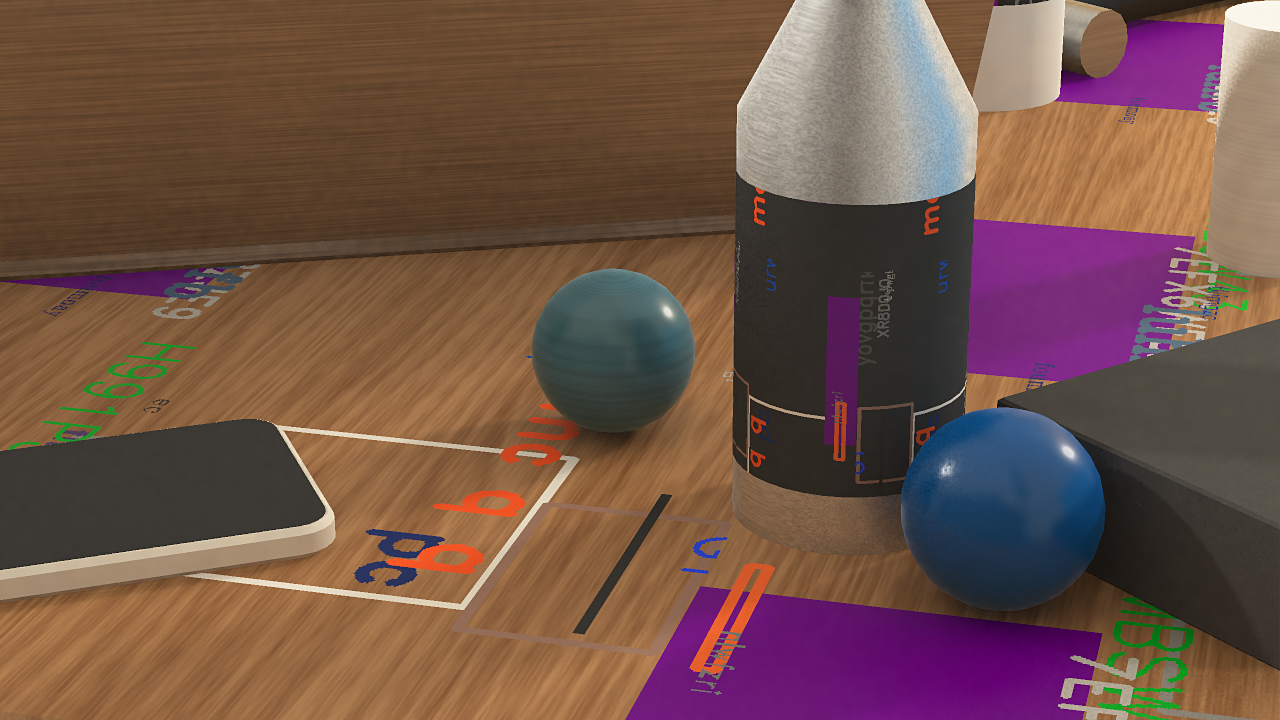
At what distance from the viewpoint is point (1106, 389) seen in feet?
2.082

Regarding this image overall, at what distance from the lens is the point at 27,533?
0.619 m

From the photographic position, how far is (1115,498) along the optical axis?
60.3cm

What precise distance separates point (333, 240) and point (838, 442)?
0.256 metres

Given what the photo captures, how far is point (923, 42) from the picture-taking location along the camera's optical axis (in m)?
0.598

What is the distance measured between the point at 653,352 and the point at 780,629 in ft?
0.353

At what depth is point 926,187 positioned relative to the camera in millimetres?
597

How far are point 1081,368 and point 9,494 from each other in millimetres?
294

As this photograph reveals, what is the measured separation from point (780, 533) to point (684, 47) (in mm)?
209

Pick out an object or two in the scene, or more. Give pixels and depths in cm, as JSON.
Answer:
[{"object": "ball", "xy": [1002, 509], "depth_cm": 57.3}]

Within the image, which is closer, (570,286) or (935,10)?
(570,286)

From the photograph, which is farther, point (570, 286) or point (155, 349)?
point (155, 349)

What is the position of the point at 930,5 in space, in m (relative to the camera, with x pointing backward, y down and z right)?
(-0.795, -0.106, 0.087)

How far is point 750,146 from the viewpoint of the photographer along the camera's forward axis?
1.989 ft

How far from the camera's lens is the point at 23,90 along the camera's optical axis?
29.80 inches

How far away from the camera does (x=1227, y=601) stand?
0.580m

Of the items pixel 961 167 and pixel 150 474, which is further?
pixel 150 474

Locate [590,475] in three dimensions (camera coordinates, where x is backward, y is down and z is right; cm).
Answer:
(-67.0, 2.9, -1.3)
